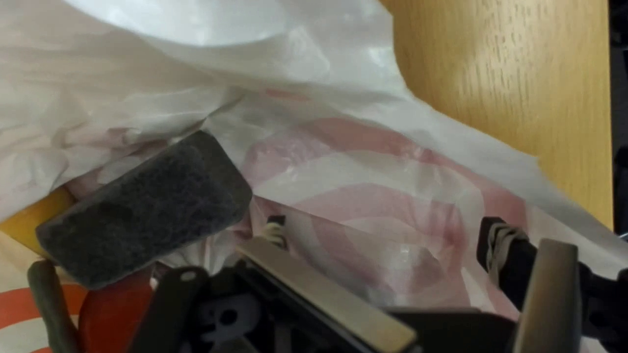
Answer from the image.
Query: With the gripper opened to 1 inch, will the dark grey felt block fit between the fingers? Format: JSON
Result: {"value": false}
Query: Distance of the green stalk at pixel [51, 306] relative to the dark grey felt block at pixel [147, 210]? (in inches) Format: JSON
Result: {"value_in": 3.5}
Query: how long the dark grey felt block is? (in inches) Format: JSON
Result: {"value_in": 4.6}
